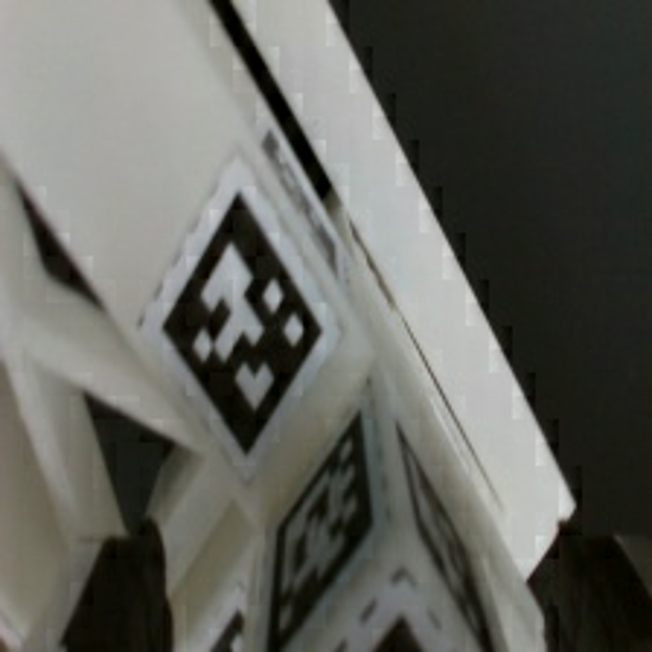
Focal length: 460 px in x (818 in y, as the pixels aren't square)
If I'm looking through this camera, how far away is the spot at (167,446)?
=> Close to 194 millimetres.
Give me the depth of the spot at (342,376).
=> It's roughly 83 millimetres from the lens.
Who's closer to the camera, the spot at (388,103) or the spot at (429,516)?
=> The spot at (429,516), I think.
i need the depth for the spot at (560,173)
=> 178 millimetres or so.
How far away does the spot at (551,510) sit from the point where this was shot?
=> It's roughly 174 millimetres from the lens.
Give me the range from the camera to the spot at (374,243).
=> Approximately 150 millimetres.
